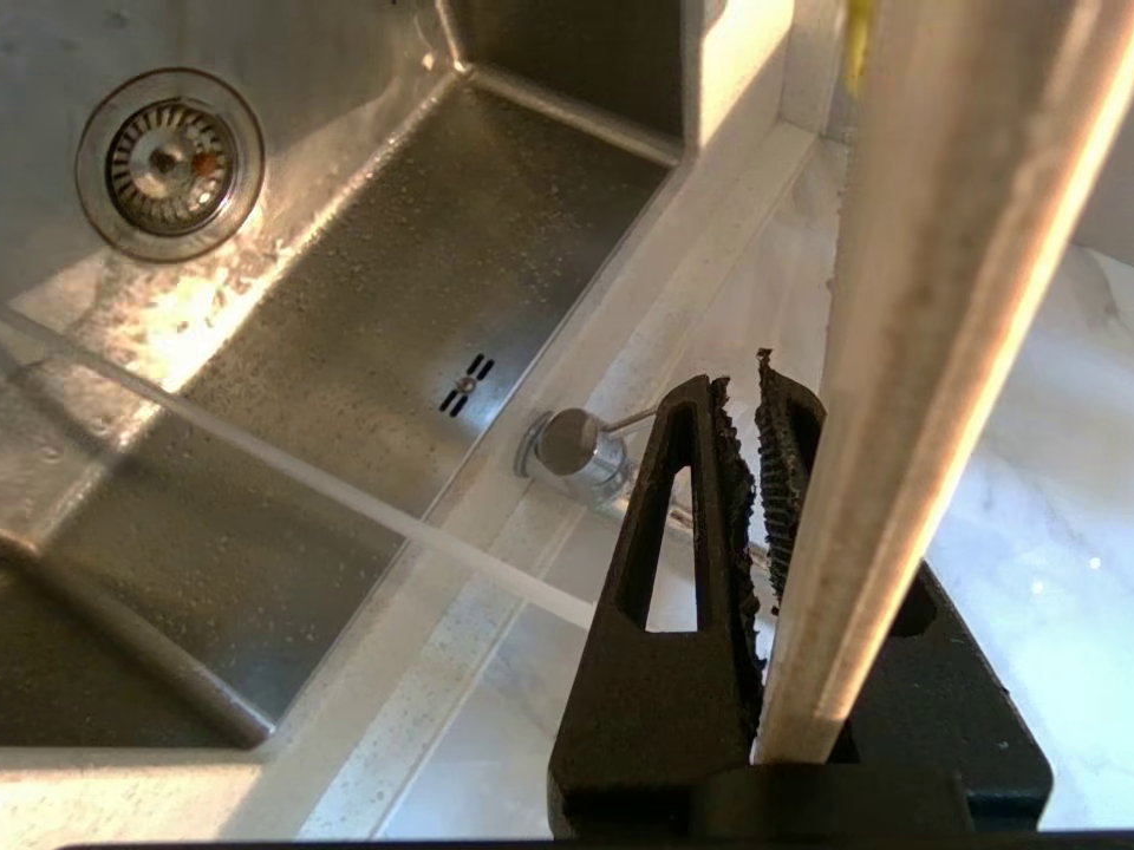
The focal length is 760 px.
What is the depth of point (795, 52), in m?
0.651
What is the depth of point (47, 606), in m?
0.447
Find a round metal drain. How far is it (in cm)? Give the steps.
Pixel: (173, 145)
Edge pixels: (169, 70), (169, 260)
Size in pixels = 260 - 70 = 190 px
Physical size ≈ 11.0 cm
Distance = focal length × physical size / size in pixels = 760 × 11.0 / 190 = 44.0 cm
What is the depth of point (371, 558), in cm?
47.5
